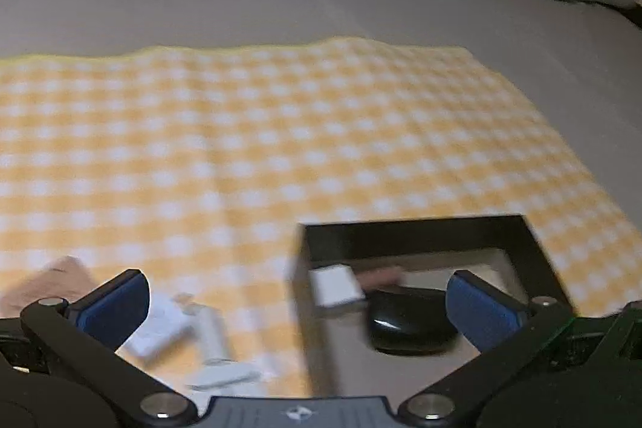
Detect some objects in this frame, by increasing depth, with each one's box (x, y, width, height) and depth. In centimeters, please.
- white small box: [123, 296, 70, 67]; 27.9 cm
- black open box: [292, 215, 278, 194]; 29.9 cm
- black computer mouse: [365, 287, 92, 68]; 30.4 cm
- white small box: [310, 264, 55, 44]; 32.2 cm

